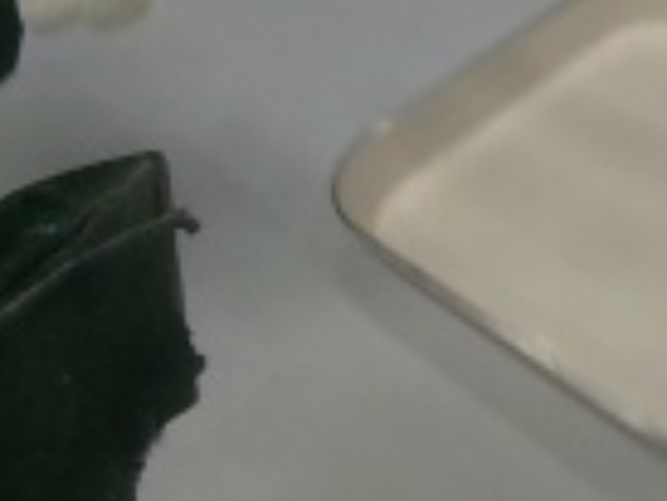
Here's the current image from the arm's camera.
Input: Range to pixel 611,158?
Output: roughly 30.2 cm
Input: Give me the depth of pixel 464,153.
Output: roughly 32.3 cm
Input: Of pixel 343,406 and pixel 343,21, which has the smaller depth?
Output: pixel 343,406
